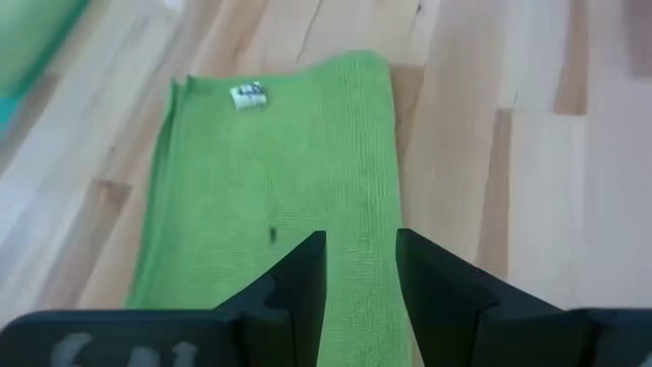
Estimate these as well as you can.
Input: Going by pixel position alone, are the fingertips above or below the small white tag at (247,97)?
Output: below
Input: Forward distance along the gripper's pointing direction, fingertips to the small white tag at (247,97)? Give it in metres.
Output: 0.12 m
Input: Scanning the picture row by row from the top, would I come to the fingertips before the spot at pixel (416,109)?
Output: no
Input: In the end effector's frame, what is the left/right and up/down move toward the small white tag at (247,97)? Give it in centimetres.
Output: left: 6 cm, up: 4 cm
